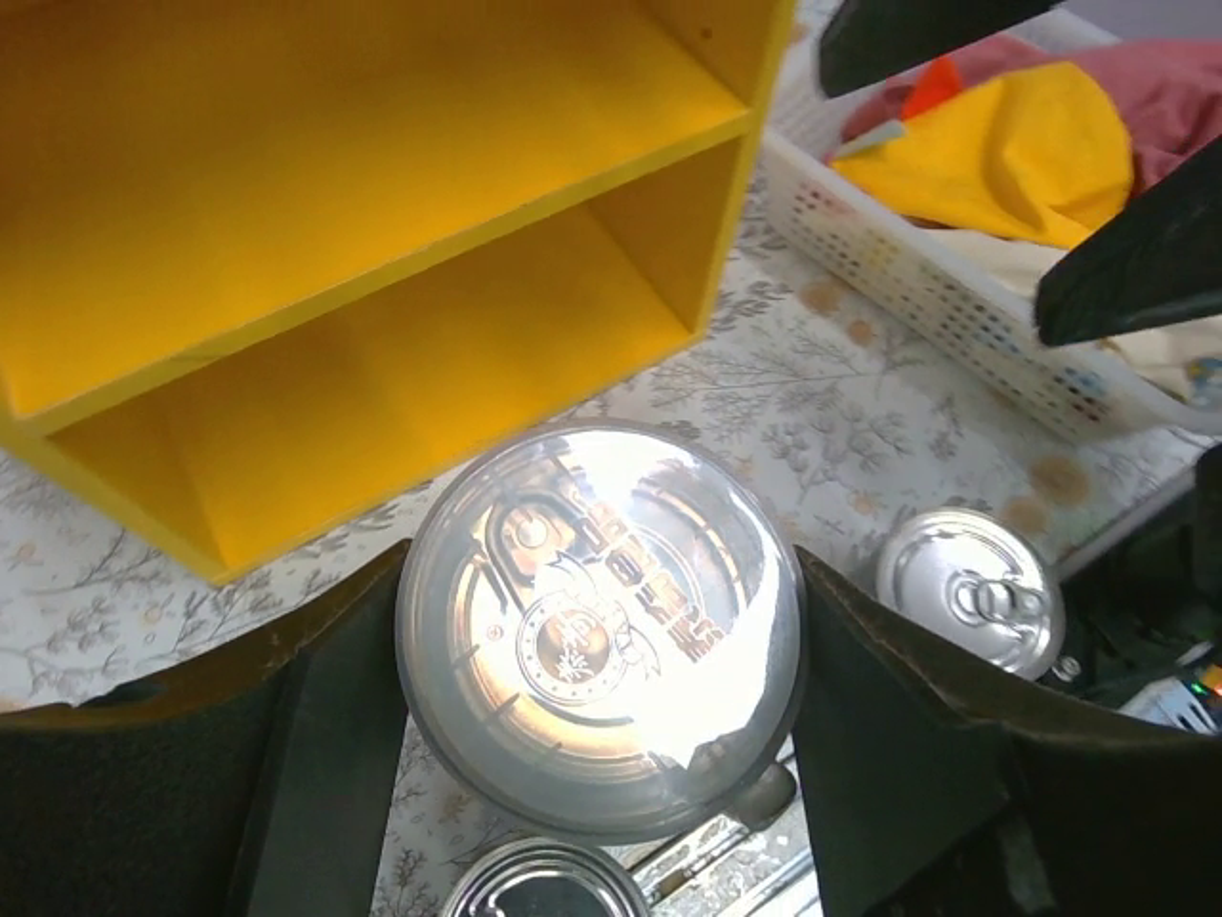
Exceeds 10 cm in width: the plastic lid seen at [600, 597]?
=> No
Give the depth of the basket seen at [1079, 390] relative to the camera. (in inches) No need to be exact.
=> 17
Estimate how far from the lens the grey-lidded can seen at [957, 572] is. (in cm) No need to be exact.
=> 34
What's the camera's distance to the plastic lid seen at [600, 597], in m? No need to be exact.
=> 0.11
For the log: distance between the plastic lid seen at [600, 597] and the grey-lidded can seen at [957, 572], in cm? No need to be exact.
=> 28
